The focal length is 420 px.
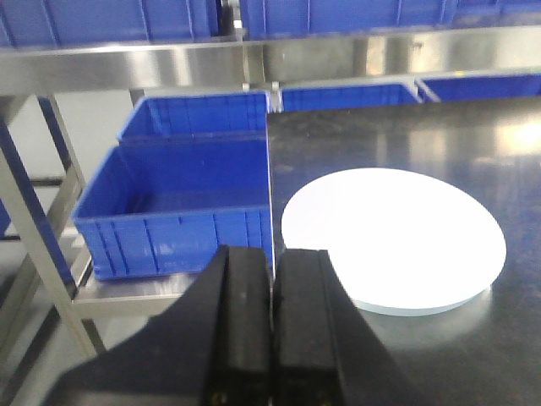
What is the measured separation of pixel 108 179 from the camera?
1.07 meters

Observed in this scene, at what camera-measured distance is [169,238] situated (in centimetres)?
89.2

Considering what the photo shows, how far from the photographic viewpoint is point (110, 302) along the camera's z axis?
90.1cm

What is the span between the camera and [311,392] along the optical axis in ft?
0.24

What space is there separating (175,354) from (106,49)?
593 mm

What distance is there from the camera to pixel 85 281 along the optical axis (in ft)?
3.13

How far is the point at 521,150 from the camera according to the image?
500 mm

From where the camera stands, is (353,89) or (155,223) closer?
(155,223)

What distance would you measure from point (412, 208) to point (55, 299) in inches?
30.45

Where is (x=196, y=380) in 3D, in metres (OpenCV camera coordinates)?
(-0.009, 0.029, 0.062)

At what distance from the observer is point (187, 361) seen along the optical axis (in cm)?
6.7

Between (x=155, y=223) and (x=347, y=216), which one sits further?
(x=155, y=223)

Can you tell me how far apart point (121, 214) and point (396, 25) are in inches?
32.34

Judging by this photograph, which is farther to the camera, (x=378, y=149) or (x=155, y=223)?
(x=155, y=223)

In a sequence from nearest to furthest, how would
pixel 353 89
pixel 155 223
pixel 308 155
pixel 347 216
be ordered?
pixel 347 216 < pixel 308 155 < pixel 155 223 < pixel 353 89

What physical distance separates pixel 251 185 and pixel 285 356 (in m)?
1.16

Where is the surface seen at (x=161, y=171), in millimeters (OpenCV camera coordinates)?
(-282, -40, 1198)

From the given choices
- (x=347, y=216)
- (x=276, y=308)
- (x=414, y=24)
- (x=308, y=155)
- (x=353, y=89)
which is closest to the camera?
(x=276, y=308)

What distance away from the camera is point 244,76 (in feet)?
1.98

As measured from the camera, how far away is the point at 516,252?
363 mm

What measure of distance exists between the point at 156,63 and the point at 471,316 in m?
0.49

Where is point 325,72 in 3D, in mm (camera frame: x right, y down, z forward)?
(95, -163, 601)

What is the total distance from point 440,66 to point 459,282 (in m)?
0.38
